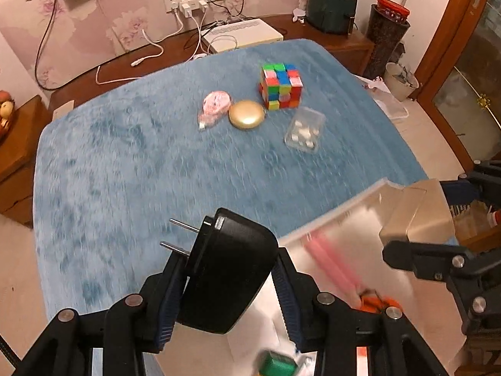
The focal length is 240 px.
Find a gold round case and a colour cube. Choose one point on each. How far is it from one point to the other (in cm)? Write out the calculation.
Gold round case: pixel (246, 114), depth ≈ 33.7 cm
Colour cube: pixel (280, 86), depth ≈ 31.3 cm
Difference in the image plane ≈ 6.1 cm
Depth difference = 33.7 - 31.3 = 2.4 cm
Total distance = √(difference in the image plane² + depth difference²) = √(6.1² + 2.4²) = 6.6 cm
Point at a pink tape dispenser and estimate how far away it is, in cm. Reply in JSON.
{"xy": [213, 106], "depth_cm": 34.6}
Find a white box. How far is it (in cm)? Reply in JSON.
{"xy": [242, 39], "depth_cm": 84.7}
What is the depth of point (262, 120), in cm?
33.9
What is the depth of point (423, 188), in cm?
11.6
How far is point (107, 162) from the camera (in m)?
0.339
